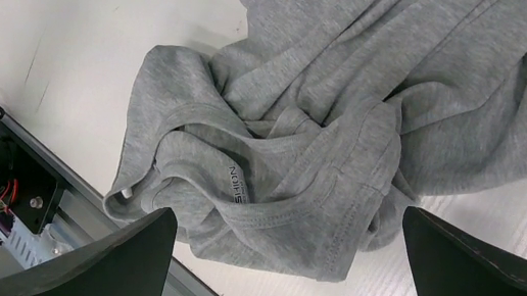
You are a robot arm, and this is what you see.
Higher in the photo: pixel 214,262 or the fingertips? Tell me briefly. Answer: The fingertips are higher in the photo.
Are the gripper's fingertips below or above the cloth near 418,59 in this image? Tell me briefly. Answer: In the image, the gripper's fingertips are below the cloth near 418,59.
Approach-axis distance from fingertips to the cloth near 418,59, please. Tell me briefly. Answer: I'd say 4.5 inches.
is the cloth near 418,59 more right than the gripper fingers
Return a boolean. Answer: true
